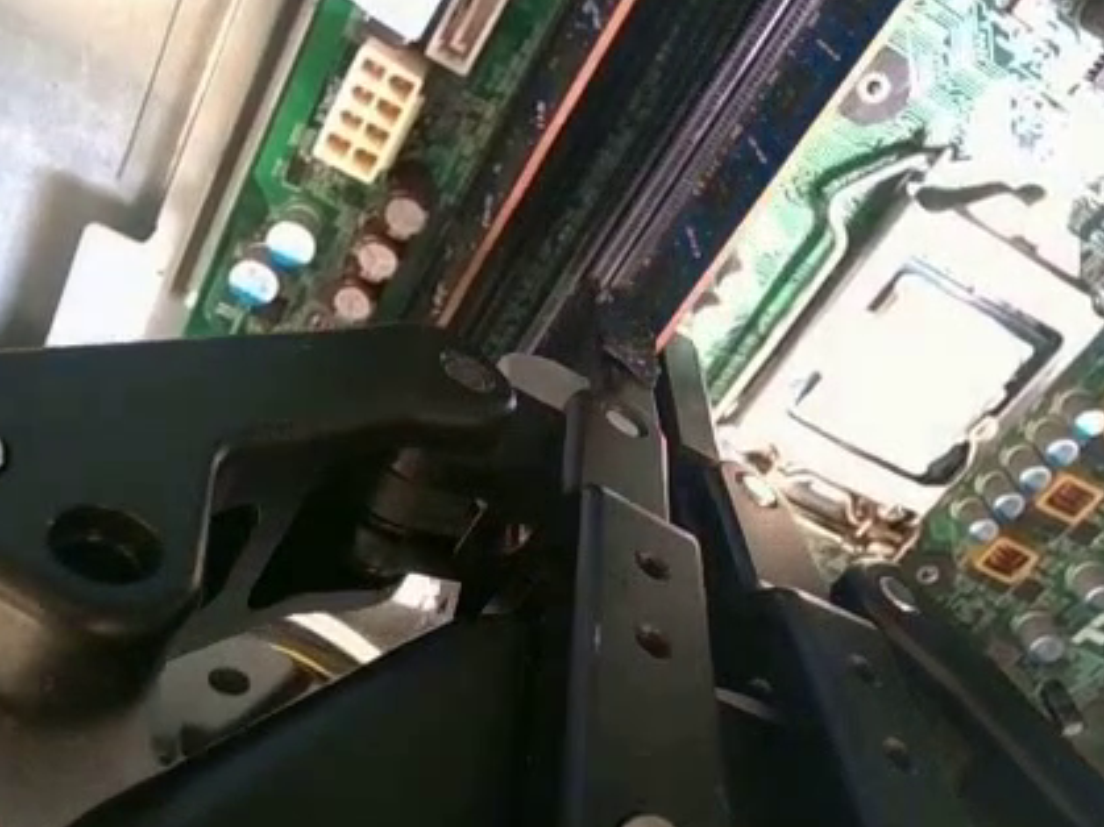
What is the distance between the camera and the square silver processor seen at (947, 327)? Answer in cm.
18.4 centimeters
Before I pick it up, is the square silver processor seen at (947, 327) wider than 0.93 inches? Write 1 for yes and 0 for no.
1
